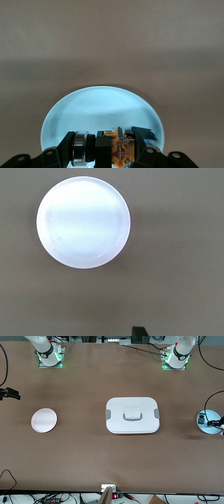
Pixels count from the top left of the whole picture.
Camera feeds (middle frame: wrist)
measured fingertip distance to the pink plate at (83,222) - 13.7 inches
